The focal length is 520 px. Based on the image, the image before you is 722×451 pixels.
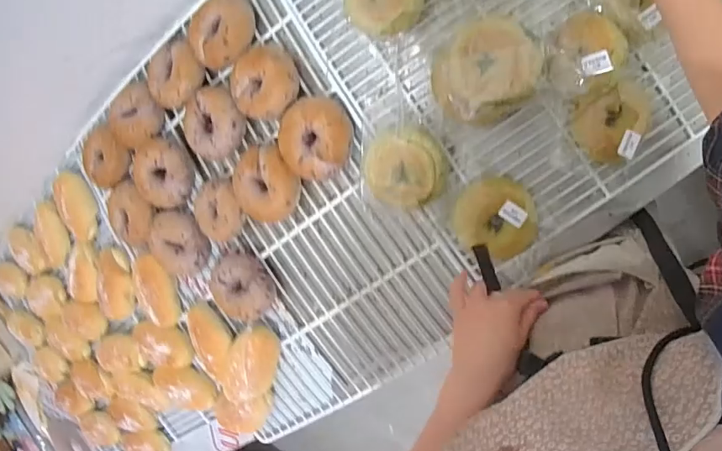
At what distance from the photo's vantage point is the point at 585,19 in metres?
0.48

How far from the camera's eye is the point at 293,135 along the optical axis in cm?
63.0

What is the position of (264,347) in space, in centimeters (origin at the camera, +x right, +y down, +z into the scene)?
(-14.5, 17.5, 72.7)

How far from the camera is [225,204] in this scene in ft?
2.28

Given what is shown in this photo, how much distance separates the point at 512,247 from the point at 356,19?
0.33 metres

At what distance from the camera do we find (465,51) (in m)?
0.51

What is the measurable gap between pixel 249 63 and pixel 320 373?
44.5 cm

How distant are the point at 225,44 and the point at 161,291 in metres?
0.38

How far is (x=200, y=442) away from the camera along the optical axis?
877 mm

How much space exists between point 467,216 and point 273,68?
0.30 m

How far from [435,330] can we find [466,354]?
0.22 metres

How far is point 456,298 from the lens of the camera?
1.709 feet

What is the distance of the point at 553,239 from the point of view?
0.59 m

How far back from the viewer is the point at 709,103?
310 mm

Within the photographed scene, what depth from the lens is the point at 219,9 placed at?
25.41 inches

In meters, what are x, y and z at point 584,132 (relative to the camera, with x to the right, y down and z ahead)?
(0.254, -0.105, 0.543)

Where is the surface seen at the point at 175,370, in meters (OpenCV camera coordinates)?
(-0.315, 0.241, 0.794)
